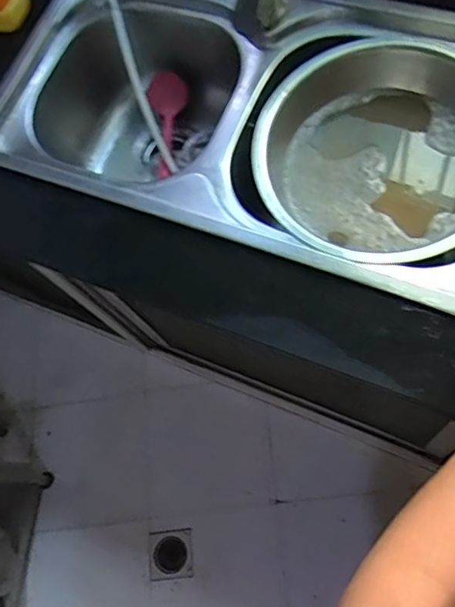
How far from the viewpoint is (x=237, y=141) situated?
68.0 cm

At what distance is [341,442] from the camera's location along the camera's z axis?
45.85 inches

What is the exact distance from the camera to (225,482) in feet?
3.889

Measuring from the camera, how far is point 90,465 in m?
1.273

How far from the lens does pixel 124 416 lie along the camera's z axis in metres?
1.310

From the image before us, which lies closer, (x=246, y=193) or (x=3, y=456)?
(x=246, y=193)

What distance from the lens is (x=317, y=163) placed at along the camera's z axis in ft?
2.292

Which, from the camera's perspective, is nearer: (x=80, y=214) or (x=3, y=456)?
(x=80, y=214)

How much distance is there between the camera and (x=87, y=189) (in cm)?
67.6

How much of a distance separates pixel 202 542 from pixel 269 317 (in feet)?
2.614

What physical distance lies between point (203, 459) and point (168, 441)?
0.099 m

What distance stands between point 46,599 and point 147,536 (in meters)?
0.267

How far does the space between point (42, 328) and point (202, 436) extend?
1.751 feet

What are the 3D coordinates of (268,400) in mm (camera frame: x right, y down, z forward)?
(99, 229, 1231)

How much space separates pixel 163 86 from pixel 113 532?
0.936m

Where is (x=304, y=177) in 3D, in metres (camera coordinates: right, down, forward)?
(0.102, -0.161, 0.695)

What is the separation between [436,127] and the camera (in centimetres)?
67.1

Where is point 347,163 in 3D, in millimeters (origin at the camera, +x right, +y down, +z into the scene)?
(156, -180, 690)

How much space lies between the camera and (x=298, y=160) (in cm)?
70.5

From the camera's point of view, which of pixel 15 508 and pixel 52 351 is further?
pixel 52 351

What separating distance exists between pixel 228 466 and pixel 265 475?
8.7cm

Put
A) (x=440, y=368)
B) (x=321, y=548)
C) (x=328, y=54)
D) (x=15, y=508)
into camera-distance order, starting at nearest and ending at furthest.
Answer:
(x=440, y=368) → (x=328, y=54) → (x=321, y=548) → (x=15, y=508)

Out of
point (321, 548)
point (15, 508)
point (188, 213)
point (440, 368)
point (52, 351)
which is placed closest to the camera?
point (440, 368)
